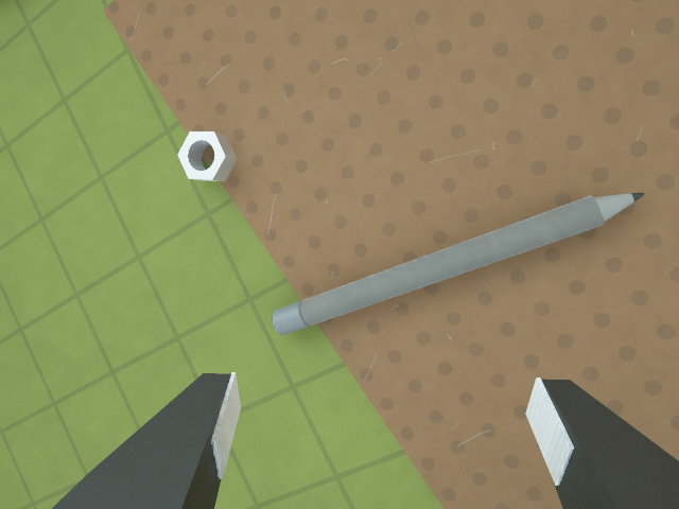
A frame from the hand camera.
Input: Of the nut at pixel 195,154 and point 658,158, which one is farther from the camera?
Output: The nut at pixel 195,154 is the more distant one.
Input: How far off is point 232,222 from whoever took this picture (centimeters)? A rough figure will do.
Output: Maybe 20 cm.
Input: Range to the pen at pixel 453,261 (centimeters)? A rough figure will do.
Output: About 16 cm from the camera.
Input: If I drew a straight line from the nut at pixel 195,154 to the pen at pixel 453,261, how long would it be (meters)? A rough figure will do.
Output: They're about 0.11 m apart.
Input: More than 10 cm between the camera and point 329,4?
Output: yes
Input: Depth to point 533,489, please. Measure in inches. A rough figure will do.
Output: The camera is 7 in from point 533,489.
